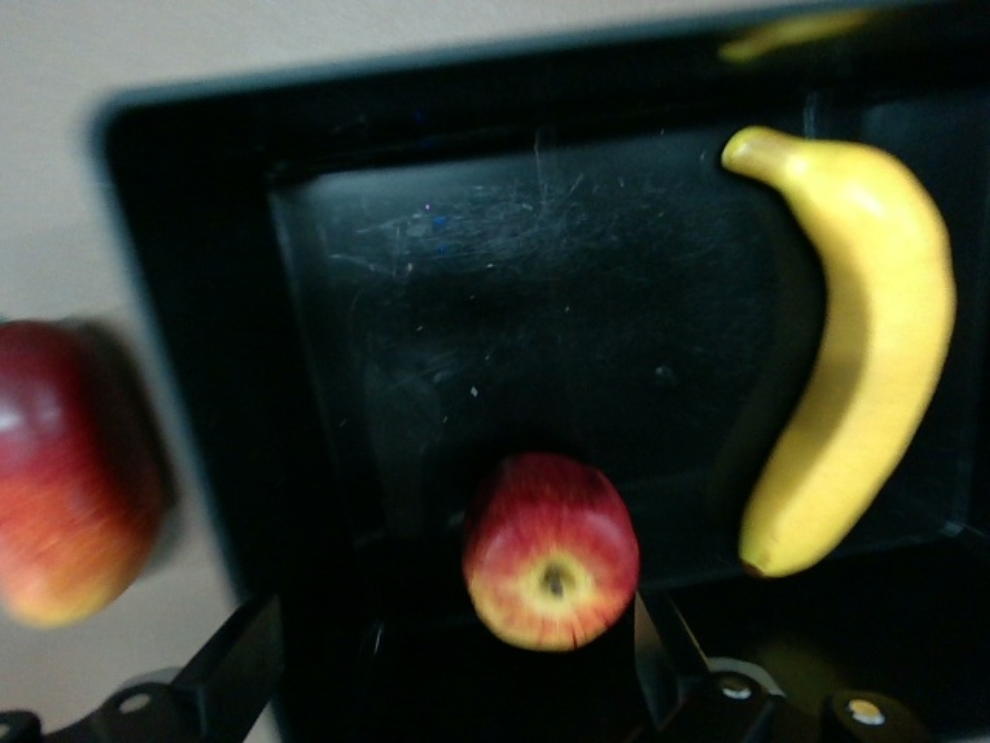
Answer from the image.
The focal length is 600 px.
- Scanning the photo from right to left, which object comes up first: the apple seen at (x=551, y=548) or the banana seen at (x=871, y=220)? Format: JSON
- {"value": "the banana"}
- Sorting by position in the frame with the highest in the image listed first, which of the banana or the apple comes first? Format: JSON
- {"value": "the banana"}
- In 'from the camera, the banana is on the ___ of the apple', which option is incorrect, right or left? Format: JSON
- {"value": "left"}
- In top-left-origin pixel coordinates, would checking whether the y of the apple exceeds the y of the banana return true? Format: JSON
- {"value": "yes"}
